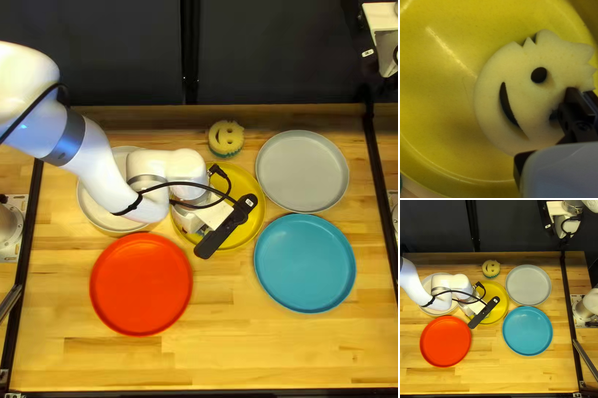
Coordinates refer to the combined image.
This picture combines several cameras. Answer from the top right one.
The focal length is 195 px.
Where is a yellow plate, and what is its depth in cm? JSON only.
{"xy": [416, 91], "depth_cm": 20.0}
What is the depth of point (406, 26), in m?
0.175
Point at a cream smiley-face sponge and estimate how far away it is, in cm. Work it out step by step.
Pixel: (518, 65)
Edge pixels: (494, 145), (563, 40)
Apparent size = sqrt((563 - 494)**2 + (145 - 40)**2) = 126 px
Actual size ~ 10.6 cm
Depth = focal length * actual size / apparent size = 195 * 10.6 / 126 = 16.4 cm
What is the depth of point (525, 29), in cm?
17.2
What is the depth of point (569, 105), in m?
0.141
